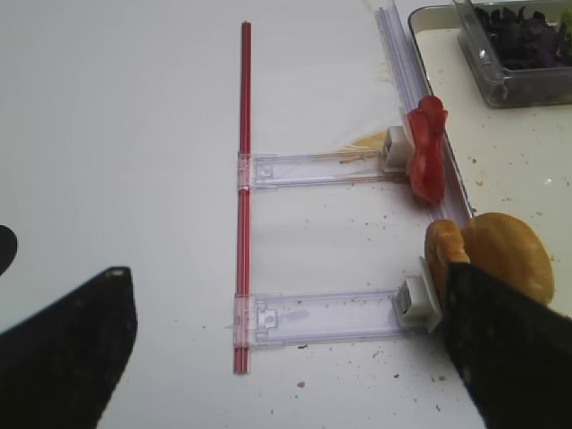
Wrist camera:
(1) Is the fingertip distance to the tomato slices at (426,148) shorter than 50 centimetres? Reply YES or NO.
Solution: YES
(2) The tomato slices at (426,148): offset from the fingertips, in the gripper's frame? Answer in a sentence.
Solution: Using the gripper's own axes, the move from the fingertips to the tomato slices at (426,148) is 11.3 centimetres right, 2.4 centimetres down and 23.5 centimetres forward.
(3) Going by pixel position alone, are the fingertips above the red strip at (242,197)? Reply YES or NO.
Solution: NO.
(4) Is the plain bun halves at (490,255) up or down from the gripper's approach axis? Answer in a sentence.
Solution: In the gripper's frame, pointing straight at the plain bun halves at (490,255) requires the gripper to move down.
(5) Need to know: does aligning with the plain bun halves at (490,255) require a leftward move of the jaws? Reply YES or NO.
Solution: NO
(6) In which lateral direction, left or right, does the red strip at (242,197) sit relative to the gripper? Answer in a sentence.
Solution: With respect to the fingers, the red strip at (242,197) is located on the left.
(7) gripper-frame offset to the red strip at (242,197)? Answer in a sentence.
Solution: The TCP reaches the red strip at (242,197) after a tool-frame translation of 3.8 centimetres left, 7.6 centimetres down and 26.3 centimetres forward.
